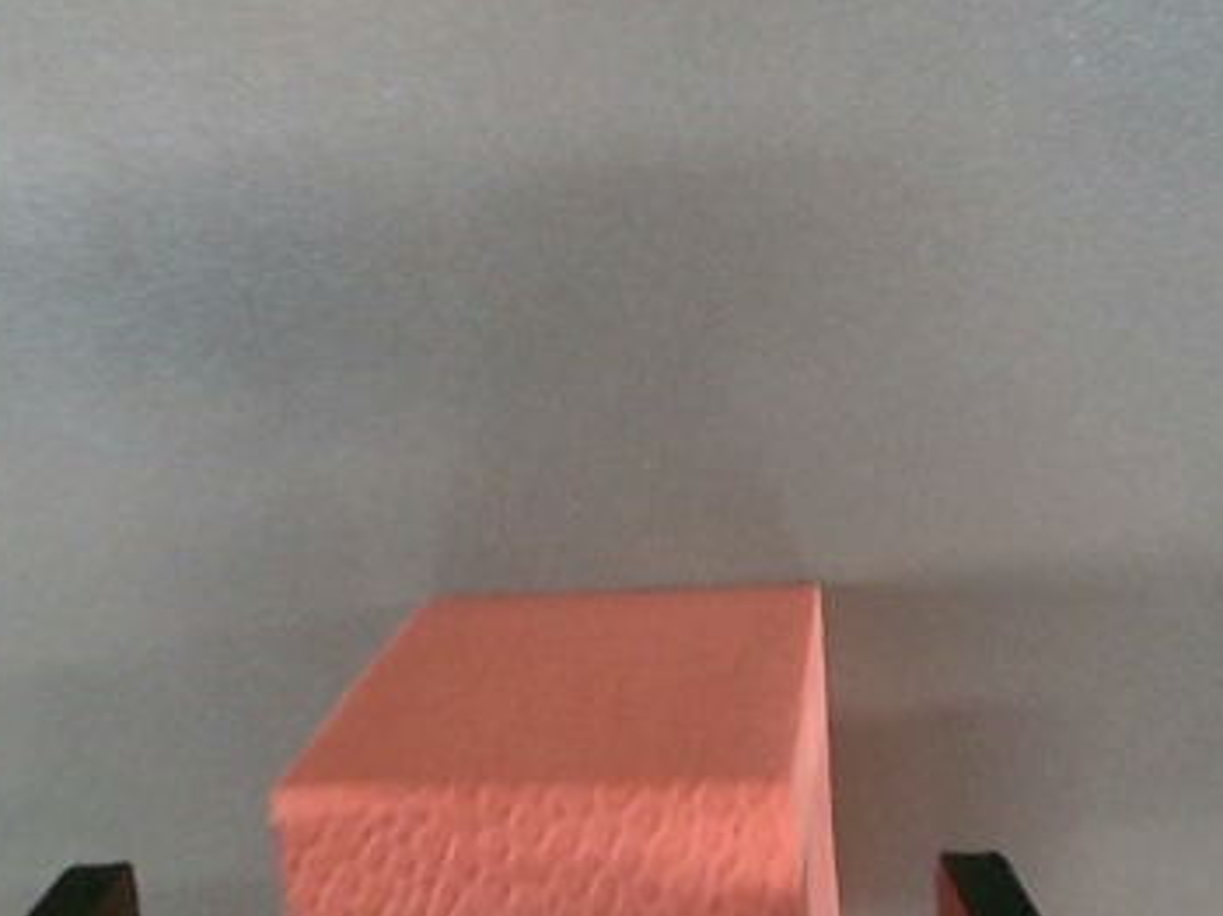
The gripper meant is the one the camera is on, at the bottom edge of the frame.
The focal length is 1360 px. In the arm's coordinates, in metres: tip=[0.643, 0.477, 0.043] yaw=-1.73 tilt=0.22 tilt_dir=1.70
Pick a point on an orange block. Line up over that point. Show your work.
Orange block: at (557, 823)
Where the gripper would land: (541, 882)
Error right in the image ≈ 0.009 m
Error up in the image ≈ 0.020 m
Image right, in the arm's axes = (cos(yaw), sin(yaw)) = (cos(-1.73), sin(-1.73)) = (-0.159, -0.987)
Image up, in the arm's axes = (-sin(yaw), cos(yaw)) = (0.987, -0.159)
Move = error right × image right + error up × image up = 0.009 × (-0.159, -0.987) + 0.020 × (0.987, -0.159) = (0.018, -0.012) m
Goal = tip + move = (0.643, 0.477) + (0.018, -0.012) = (0.661, 0.465) m
Length of the move = √(0.018² + (-0.012)²) = 0.022 m
Lined up to begin with (within 0.02 m)? 0.022 ≥ 0.02, so no
